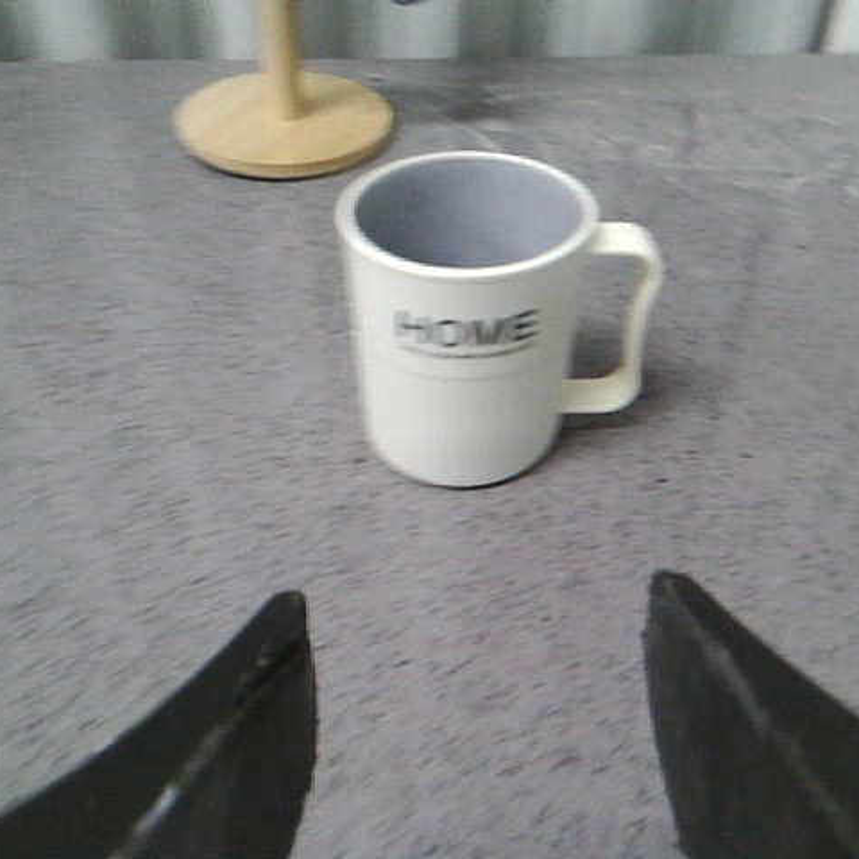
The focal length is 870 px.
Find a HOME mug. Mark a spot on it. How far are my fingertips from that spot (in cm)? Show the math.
Where the fingertips would meet: pixel (488, 648), depth ≈ 11.7 cm
HOME mug: pixel (466, 246), depth ≈ 32.4 cm
Forward = object depth - fingertip depth = 32.4 - 11.7 = 20.7 cm
Right of the fingertips ≈ -0.7 cm
Down from the fingertips ≈ -9.3 cm
Straight-line distance = sqrt(forward^2 + right^2 + down^2) = sqrt(20.7^2 + (-0.7)^2 + (-9.3)^2) = 22.7 cm
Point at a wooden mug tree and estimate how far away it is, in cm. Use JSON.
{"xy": [287, 120], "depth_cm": 51.8}
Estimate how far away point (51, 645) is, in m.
0.26
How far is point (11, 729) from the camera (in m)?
0.24
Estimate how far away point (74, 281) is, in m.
0.41
